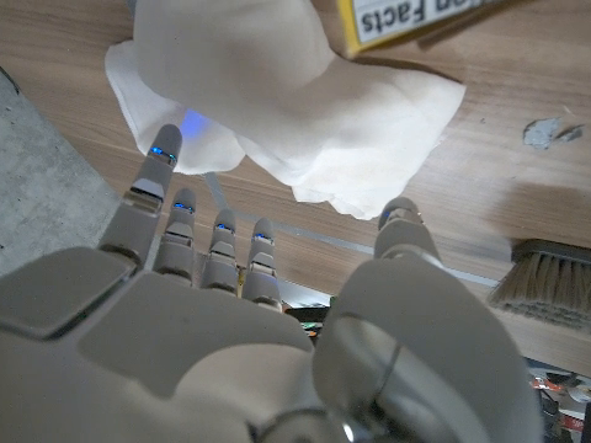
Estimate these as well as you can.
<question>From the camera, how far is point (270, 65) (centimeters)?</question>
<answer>14.5 centimeters</answer>
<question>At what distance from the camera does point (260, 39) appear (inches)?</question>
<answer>5.5 inches</answer>
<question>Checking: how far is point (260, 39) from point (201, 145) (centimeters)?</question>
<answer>9.3 centimeters</answer>
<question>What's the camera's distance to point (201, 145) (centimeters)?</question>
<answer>20.7 centimeters</answer>
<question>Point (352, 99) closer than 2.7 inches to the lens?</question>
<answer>No</answer>
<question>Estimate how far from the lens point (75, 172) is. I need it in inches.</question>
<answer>15.6 inches</answer>
